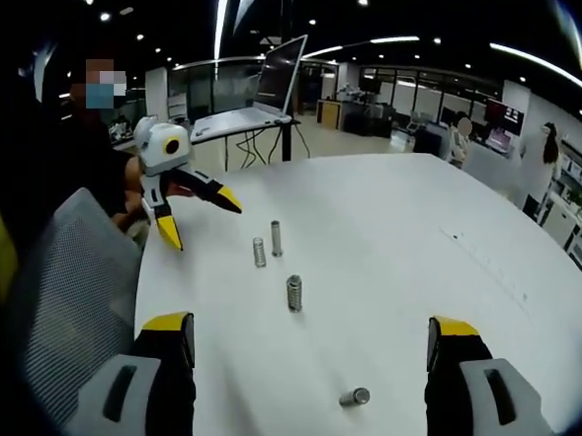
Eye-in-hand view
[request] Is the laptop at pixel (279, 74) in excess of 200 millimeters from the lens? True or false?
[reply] true
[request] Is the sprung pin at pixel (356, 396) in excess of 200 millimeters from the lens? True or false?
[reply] false
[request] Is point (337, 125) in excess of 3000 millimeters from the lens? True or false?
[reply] true
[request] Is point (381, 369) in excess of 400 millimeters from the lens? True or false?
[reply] false
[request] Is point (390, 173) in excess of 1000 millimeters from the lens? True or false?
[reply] false
